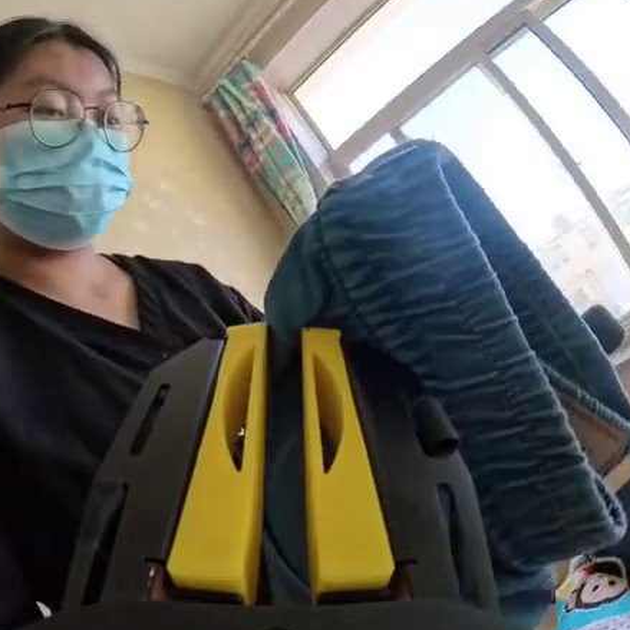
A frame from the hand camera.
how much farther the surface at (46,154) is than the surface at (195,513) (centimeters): 19.8
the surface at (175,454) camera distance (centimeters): 7.4
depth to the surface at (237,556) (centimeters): 5.8
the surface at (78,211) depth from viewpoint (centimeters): 29.0
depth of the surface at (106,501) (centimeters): 6.3
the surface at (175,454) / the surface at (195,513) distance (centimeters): 1.4
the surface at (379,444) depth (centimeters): 8.0
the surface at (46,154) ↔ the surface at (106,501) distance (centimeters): 31.1
